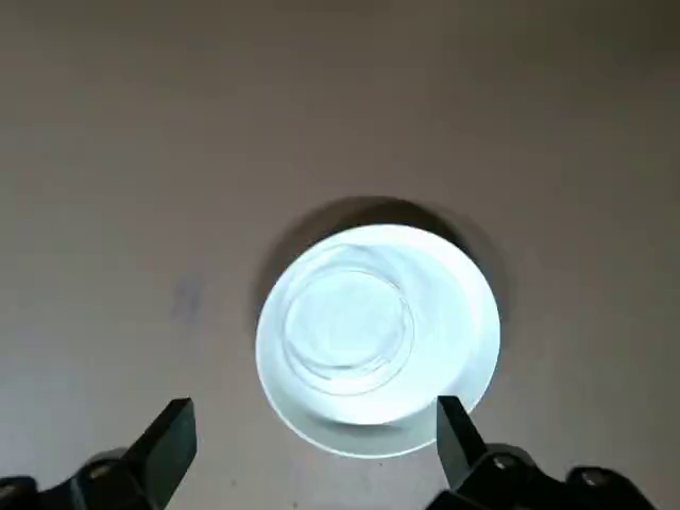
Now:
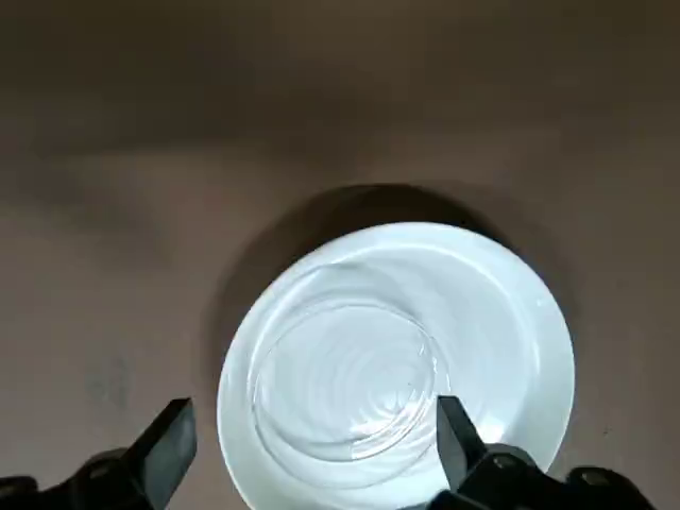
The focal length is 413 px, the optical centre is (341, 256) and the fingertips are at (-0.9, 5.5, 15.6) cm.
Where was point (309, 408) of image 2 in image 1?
[317, 340]
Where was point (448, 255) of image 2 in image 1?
[428, 253]
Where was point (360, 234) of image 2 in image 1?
[371, 228]
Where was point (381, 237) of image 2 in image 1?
[385, 232]
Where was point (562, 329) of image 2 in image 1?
[495, 316]
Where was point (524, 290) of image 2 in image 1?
[474, 286]
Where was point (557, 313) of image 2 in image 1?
[493, 305]
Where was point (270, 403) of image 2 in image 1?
[292, 332]
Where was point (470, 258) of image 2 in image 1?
[441, 258]
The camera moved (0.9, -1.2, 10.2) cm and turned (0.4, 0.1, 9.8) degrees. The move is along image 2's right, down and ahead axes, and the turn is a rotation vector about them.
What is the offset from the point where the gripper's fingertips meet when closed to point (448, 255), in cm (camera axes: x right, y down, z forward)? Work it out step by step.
Match in image 1: (428, 253)
Lens distortion: small, but the parallax is too slight for a reliable depth
Depth by eye: about 20.7 cm
Right of the camera = (x - centre x) * depth / focal length = (448 - 341) * 20.7 / 413 = 5.4 cm
Down from the camera = (y - centre y) * depth / focal length = (255 - 256) * 20.7 / 413 = -0.1 cm
From the fingertips = (right, down, depth) - fingertips = (5.4, -0.1, 20.7) - (-0.9, 5.5, 15.6) = (6.3, -5.6, 5.1) cm
Between the fingers? no
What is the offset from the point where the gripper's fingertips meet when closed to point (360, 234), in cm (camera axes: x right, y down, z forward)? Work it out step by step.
Match in image 1: (371, 228)
Lens distortion: small
Without the rotation = (371, 228) rotated by (-0.4, -0.1, -9.8) degrees = (365, 226)
Shift in y = 226 - 234 = -8 px, too small to triangulate
Depth by eye: about 19.1 cm
Right of the camera = (x - centre x) * depth / focal length = (360 - 341) * 19.1 / 413 = 0.9 cm
Down from the camera = (y - centre y) * depth / focal length = (234 - 256) * 19.1 / 413 = -1.0 cm
From the fingertips = (right, down, depth) - fingertips = (0.9, -1.0, 19.1) - (-0.9, 5.5, 15.6) = (1.8, -6.5, 3.5) cm
Between the fingers? no
